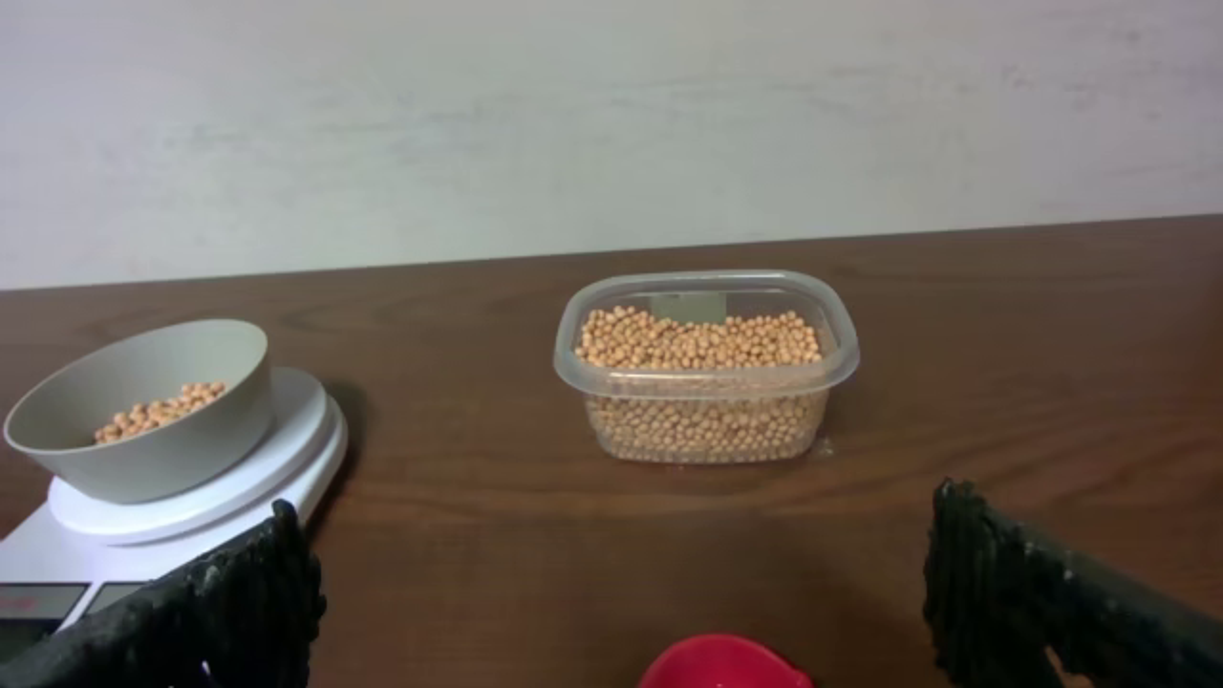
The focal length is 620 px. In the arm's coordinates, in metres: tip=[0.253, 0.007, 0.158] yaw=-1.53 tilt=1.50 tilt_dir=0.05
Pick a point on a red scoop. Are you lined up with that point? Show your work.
Red scoop: pixel (708, 660)
Spot straight below the gripper: below the image
Offset right in the image ≈ 0.024 m
Offset up in the image ≈ 0.070 m
Image right, in the arm's axes = (cos(yaw), sin(yaw)) = (cos(-1.53), sin(-1.53)) = (0.041, -0.999)
Image up, in the arm's axes = (-sin(yaw), cos(yaw)) = (0.999, 0.041)
Move = offset right * image right + offset up * image up = 0.024 * (0.041, -0.999) + 0.070 * (0.999, 0.041) = (0.071, -0.021) m
Target = tip + move = (0.253, 0.007) + (0.071, -0.021) = (0.324, -0.014) m
Distance to move = sqrt(0.071^2 + (-0.021)^2) = 0.074 m
Lined up (within 0.02 m)? 0.074 >= 0.02, so no
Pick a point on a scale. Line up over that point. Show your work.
Scale: pixel (90, 545)
Spot straight below the gripper: below the image
Offset right in the image ≈ -0.274 m
Offset up in the image ≈ 0.151 m
Image right, in the arm's axes = (cos(yaw), sin(yaw)) = (cos(-1.53), sin(-1.53)) = (0.041, -0.999)
Image up, in the arm's axes = (-sin(yaw), cos(yaw)) = (0.999, 0.041)
Move = offset right * image right + offset up * image up = -0.274 * (0.041, -0.999) + 0.151 * (0.999, 0.041) = (0.140, 0.280) m
Target = tip + move = (0.253, 0.007) + (0.140, 0.280) = (0.393, 0.287) m
Distance to move = sqrt(0.140^2 + 0.280^2) = 0.313 m
Lined up to begin with (within 0.02 m)? 0.313 >= 0.02, so no
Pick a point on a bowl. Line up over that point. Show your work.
Bowl: pixel (146, 467)
Spot straight below the gripper: below the image
Offset right in the image ≈ -0.225 m
Offset up in the image ≈ 0.153 m
Image right, in the arm's axes = (cos(yaw), sin(yaw)) = (cos(-1.53), sin(-1.53)) = (0.041, -0.999)
Image up, in the arm's axes = (-sin(yaw), cos(yaw)) = (0.999, 0.041)
Move = offset right * image right + offset up * image up = -0.225 * (0.041, -0.999) + 0.153 * (0.999, 0.041) = (0.144, 0.231) m
Target = tip + move = (0.253, 0.007) + (0.144, 0.231) = (0.397, 0.238) m
Distance to move = sqrt(0.144^2 + 0.231^2) = 0.272 m
Lined up to begin with (within 0.02 m)? 0.272 >= 0.02, so no
